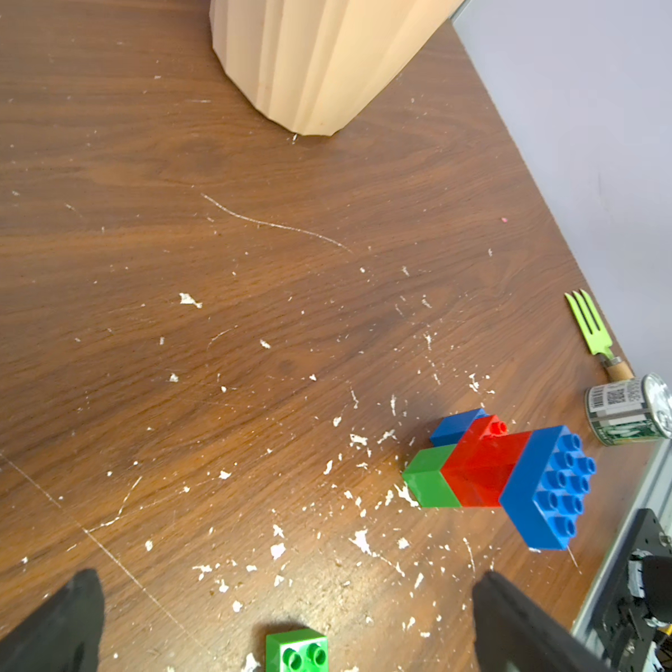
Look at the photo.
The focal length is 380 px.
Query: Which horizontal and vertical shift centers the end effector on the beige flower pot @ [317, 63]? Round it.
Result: Right by 3 cm; up by 15 cm
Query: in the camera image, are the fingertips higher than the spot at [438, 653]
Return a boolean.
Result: True
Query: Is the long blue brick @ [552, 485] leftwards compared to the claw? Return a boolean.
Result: False
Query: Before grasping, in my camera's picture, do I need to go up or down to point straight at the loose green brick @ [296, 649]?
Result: Down
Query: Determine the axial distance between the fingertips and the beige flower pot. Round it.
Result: ~29 cm
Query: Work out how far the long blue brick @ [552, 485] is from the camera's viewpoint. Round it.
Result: ~20 cm
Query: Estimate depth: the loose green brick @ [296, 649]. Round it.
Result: ~21 cm
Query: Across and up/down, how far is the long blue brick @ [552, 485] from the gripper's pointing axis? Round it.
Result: Right by 15 cm; down by 6 cm
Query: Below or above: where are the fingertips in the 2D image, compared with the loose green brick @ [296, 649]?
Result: Above
